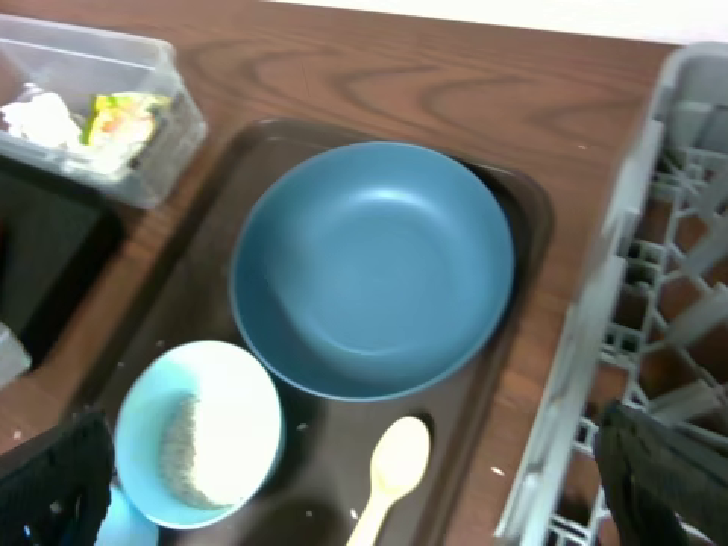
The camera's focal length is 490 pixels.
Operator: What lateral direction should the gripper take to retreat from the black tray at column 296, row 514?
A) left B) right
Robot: B)
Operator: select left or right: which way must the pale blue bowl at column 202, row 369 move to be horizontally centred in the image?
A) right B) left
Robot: A)
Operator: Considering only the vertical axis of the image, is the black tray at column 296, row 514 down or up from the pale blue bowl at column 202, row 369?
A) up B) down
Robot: B)
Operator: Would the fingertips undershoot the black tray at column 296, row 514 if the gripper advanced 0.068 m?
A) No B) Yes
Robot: B)
